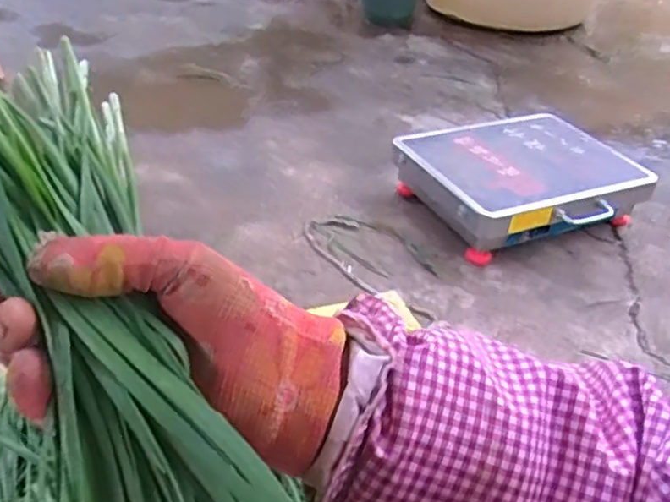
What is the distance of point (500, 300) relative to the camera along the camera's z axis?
1.052 m

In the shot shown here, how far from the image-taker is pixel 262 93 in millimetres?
1648

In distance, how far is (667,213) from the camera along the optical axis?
4.377 ft

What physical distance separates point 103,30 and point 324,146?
955 mm

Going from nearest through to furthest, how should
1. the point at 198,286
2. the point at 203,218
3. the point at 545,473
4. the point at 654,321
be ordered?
1. the point at 198,286
2. the point at 545,473
3. the point at 654,321
4. the point at 203,218

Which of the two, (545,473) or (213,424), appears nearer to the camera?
(213,424)

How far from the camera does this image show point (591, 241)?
3.911ft

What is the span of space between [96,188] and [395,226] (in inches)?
36.65

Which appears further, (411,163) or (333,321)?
(411,163)

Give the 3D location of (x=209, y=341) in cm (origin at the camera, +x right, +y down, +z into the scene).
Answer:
(-4.9, 3.5, 25.4)

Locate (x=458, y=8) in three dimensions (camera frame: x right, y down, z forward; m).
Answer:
(0.400, -0.788, 2.104)

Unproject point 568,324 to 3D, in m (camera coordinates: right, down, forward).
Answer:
(0.359, 0.112, 1.012)

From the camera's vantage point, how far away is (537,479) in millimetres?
287

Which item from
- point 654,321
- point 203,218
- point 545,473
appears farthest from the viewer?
point 203,218

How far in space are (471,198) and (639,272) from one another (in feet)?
1.109

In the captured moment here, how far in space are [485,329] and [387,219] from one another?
307mm

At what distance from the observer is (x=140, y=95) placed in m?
1.712

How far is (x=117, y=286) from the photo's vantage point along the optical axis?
251 millimetres

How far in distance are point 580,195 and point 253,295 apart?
987 millimetres

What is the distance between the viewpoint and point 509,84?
1791 millimetres

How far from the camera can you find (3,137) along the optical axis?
27.1 cm

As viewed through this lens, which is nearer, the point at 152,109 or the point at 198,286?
the point at 198,286

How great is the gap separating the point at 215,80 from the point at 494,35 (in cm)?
93.8
